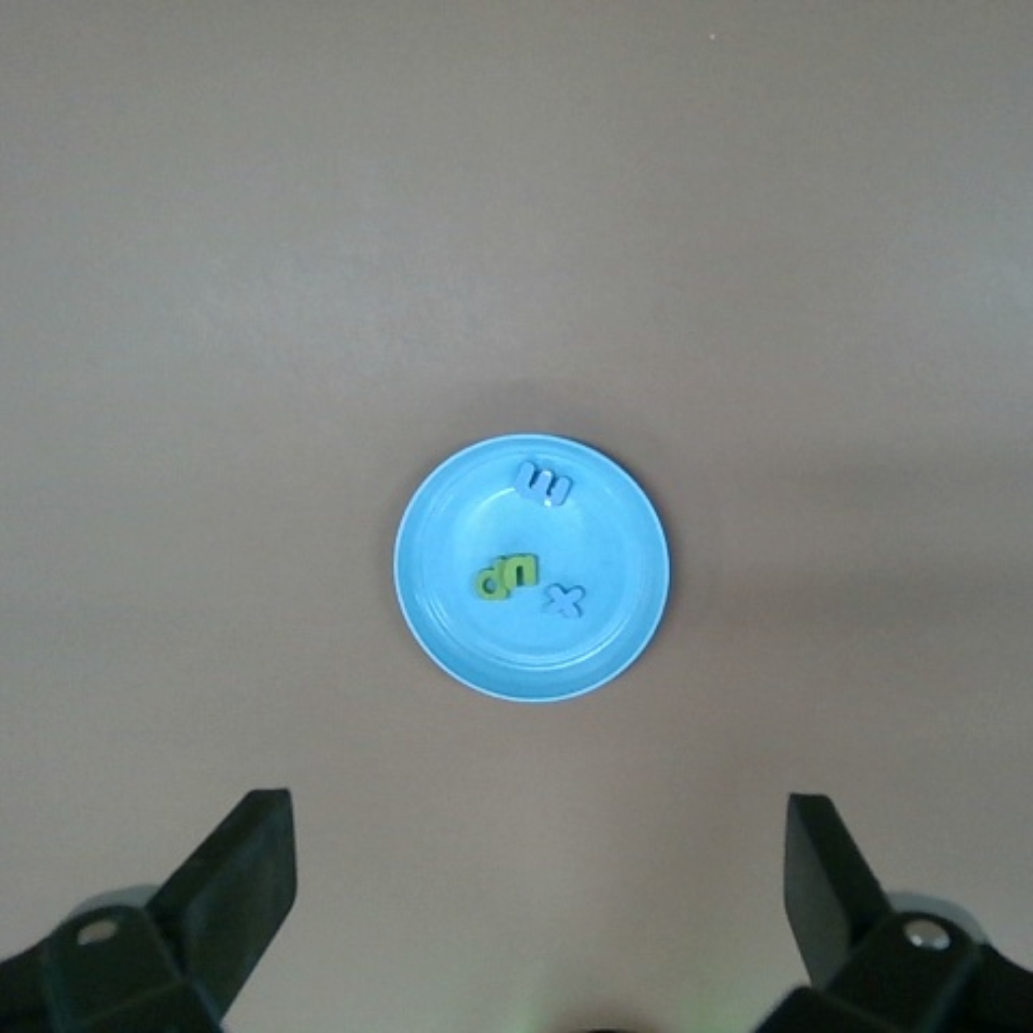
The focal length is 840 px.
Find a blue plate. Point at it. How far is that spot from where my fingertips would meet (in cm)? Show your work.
Where the fingertips would meet: at (539, 841), depth ≈ 16.4 cm
Blue plate: at (530, 547), depth ≈ 62.2 cm
Forward = object depth - fingertip depth = 62.2 - 16.4 = 45.8 cm
Right of the fingertips ≈ -3.6 cm
Down from the fingertips ≈ -4.6 cm
Distance = √(forward² + right² + down²) = √(45.8² + (-3.6)² + (-4.6)²) = 46.2 cm
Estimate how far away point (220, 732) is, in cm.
66.4
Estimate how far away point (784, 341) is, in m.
0.59
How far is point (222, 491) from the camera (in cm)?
62.7
